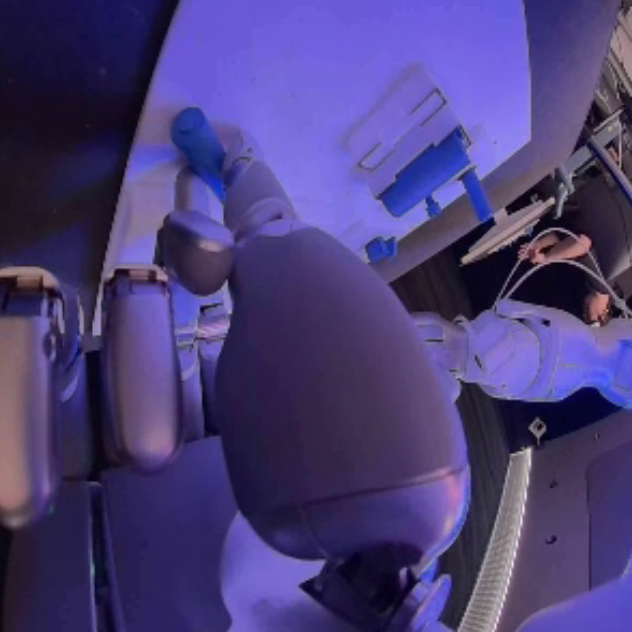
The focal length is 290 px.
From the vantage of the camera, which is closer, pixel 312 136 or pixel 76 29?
pixel 76 29

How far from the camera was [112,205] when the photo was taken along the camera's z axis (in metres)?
0.112

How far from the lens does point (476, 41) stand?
0.116m

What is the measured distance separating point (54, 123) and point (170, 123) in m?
0.044

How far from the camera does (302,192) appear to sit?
17.7 cm

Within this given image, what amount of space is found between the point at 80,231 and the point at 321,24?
0.458ft

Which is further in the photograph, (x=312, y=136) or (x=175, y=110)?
(x=312, y=136)

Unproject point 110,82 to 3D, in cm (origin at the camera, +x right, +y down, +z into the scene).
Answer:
(-6.5, -6.0, 6.4)

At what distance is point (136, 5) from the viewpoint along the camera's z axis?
49 mm

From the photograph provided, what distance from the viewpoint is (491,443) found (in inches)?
84.05

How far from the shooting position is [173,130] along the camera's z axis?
0.087 metres

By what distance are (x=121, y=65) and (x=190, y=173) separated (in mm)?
49

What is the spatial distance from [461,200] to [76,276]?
471 millimetres

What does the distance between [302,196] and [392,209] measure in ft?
0.201

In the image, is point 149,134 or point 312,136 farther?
point 312,136

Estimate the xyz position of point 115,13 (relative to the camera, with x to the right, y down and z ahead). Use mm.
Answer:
(-53, -67, 48)

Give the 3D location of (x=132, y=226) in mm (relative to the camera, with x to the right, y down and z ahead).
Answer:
(-96, -36, 127)

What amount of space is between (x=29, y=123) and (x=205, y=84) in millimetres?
66

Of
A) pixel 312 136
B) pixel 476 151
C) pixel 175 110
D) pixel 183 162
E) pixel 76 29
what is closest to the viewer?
pixel 76 29

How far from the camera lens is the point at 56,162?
74mm

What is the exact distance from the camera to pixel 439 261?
216.4cm

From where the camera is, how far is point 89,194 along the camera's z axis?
0.320 feet

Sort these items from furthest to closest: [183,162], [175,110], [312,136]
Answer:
[312,136] > [183,162] > [175,110]
